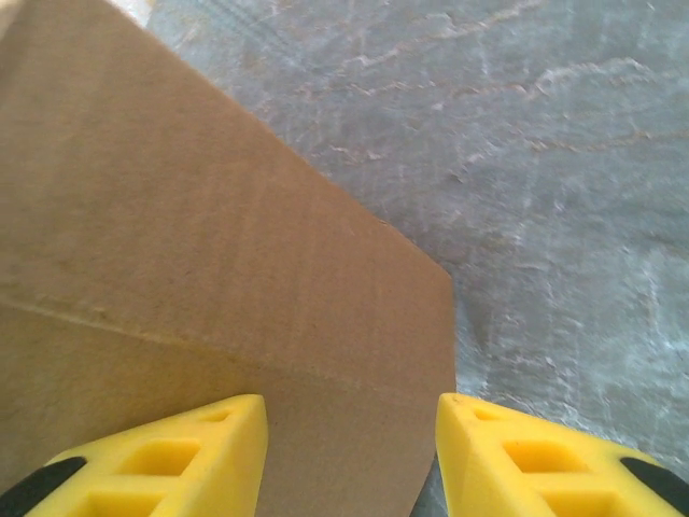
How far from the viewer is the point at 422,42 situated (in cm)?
22.6

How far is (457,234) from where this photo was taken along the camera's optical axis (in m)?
0.19

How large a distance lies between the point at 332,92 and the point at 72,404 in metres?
0.24

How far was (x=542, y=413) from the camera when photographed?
0.15 m

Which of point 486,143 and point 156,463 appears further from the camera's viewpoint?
point 486,143

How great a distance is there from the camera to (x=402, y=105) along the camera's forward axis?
22.7 cm

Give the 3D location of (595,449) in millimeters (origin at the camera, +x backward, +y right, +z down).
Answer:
(-66, 39, 31)

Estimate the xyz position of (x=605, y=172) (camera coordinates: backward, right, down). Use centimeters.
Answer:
(-15.1, 9.3, -3.0)

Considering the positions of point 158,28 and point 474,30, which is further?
point 158,28

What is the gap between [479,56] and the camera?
7.85 inches

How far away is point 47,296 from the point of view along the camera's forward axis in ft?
0.20

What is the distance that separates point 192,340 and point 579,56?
0.18 m

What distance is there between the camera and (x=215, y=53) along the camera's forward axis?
41.5 centimetres

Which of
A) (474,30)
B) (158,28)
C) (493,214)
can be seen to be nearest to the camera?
(493,214)

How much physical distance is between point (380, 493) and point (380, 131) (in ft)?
0.58

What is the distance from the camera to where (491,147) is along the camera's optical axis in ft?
0.61

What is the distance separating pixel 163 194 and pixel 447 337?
0.13 meters

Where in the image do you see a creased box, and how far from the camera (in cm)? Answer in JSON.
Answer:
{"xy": [194, 248], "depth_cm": 8.1}
